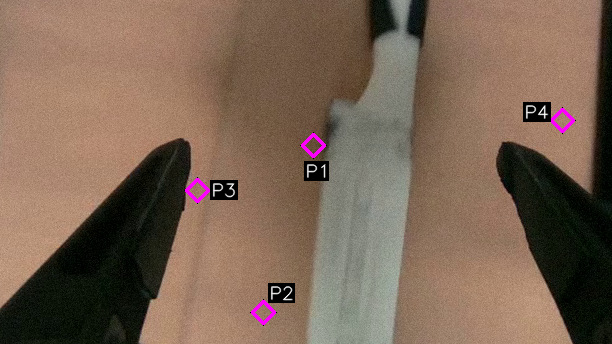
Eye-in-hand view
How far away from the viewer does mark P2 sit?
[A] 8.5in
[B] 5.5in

A

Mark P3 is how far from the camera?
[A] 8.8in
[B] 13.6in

A

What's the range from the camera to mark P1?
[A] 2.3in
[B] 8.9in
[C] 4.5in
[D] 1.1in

B

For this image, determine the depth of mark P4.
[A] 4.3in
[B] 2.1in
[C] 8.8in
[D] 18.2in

C

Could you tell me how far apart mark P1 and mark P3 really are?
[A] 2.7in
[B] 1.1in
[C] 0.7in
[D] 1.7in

A

